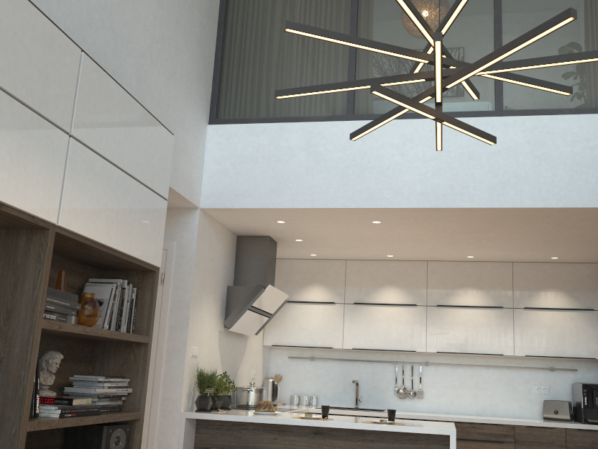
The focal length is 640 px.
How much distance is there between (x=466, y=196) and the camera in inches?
182

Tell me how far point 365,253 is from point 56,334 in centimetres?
387

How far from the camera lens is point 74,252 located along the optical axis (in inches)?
122

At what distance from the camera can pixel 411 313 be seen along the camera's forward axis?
6.54 metres

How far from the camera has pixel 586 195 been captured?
175 inches

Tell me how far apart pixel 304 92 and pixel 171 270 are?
2.96m

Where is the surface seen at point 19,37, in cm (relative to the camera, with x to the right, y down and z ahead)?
(-103, -69, 239)

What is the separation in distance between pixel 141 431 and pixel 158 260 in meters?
0.91

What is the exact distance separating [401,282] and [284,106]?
2.46m

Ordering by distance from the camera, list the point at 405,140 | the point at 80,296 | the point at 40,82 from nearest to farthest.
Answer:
the point at 40,82, the point at 80,296, the point at 405,140

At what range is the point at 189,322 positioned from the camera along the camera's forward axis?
15.9 feet

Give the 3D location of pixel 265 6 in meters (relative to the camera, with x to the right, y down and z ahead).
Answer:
(-0.28, -1.84, 5.42)

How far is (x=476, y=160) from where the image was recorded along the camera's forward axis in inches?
184

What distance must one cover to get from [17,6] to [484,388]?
223 inches

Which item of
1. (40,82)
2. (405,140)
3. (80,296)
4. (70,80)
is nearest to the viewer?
(40,82)

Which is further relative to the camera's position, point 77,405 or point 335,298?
point 335,298

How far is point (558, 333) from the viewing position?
619 centimetres

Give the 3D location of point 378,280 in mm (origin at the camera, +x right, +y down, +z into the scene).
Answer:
(840, 589, 6699)

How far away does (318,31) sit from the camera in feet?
6.61

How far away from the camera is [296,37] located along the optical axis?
5.29 m

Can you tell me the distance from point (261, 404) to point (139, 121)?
2.54m

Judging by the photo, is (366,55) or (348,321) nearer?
(366,55)

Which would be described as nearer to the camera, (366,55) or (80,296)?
(80,296)
